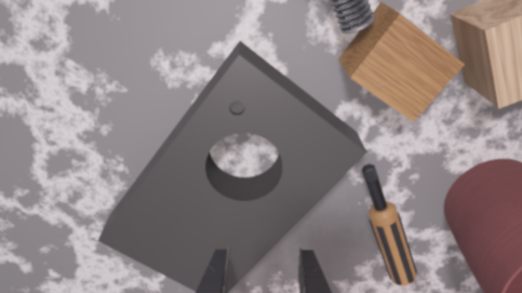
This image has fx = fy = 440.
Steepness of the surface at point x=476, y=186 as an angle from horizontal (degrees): 85
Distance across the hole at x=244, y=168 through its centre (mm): 47
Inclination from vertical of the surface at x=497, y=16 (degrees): 0
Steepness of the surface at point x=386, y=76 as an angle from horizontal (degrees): 0
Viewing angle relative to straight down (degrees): 26
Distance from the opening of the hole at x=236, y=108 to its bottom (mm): 4
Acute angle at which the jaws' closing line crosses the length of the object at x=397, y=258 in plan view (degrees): 67
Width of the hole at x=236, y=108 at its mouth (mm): 9
